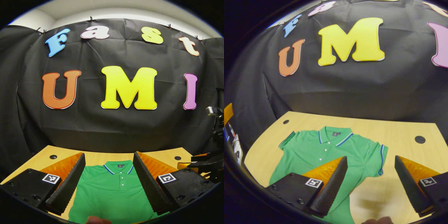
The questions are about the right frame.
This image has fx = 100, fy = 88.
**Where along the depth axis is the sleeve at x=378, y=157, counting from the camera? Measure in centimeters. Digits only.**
30.6

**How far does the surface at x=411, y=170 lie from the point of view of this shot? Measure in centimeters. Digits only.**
6.7

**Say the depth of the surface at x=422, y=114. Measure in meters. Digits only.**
0.371

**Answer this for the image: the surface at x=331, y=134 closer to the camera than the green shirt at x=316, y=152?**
no

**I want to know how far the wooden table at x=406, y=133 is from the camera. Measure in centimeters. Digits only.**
36.1

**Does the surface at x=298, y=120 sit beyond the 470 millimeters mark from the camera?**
yes

